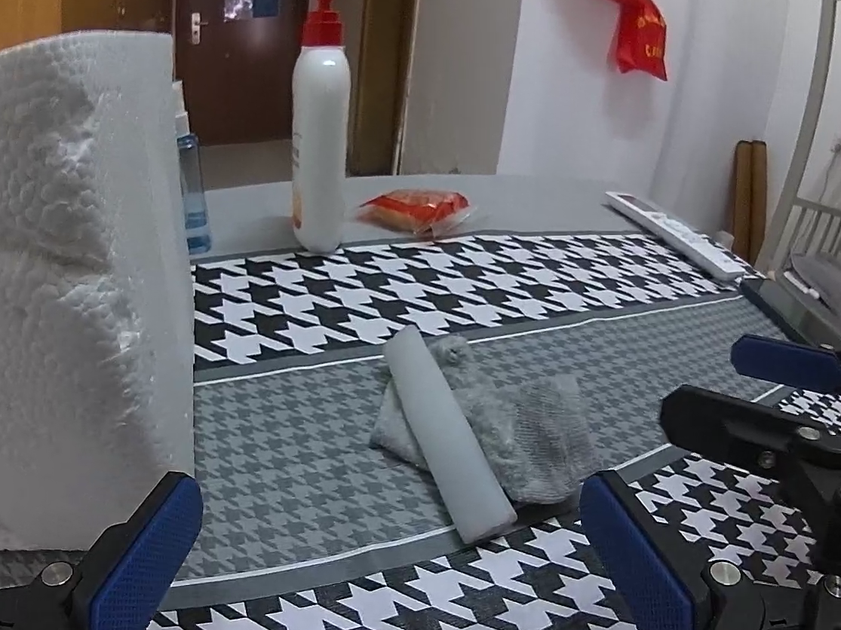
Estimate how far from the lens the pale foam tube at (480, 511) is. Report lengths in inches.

6.2 inches

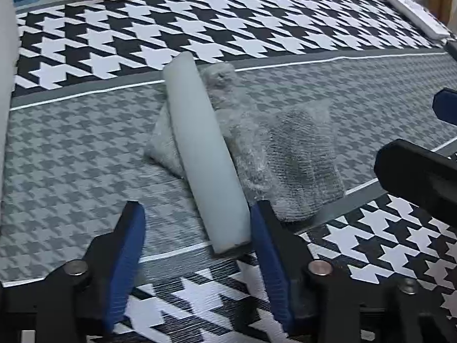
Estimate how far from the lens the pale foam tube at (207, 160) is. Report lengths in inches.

5.3 inches

